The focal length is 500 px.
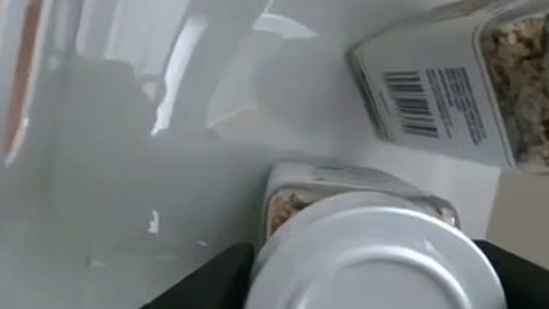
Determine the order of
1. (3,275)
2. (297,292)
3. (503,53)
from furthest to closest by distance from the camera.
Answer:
1. (3,275)
2. (503,53)
3. (297,292)

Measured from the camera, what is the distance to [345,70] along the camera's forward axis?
206 millimetres

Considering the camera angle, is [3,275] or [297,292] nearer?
[297,292]

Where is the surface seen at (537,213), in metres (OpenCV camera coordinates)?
(0.112, 0.025, 0.205)

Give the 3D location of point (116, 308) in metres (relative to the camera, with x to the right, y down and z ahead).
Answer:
(-0.057, 0.056, 0.183)

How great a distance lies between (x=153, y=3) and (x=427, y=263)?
14.0 cm

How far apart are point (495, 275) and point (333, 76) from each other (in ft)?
0.446

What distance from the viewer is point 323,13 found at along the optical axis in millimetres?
201

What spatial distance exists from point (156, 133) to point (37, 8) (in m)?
0.054

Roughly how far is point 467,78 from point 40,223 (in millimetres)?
145

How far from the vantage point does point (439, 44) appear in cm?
14.7

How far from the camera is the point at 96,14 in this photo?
0.572 feet

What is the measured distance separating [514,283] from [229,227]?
127 millimetres

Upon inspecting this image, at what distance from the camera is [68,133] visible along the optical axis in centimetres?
17.4

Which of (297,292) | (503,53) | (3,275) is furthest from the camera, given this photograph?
(3,275)

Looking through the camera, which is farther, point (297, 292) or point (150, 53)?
point (150, 53)

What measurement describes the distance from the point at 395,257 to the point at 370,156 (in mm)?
138

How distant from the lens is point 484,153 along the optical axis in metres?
0.150

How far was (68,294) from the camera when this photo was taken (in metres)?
0.178

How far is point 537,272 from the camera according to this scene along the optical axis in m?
0.086

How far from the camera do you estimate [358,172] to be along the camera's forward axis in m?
0.189

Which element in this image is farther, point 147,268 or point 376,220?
point 147,268

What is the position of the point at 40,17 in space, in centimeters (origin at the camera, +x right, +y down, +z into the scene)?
(-7.5, -4.4, 16.9)
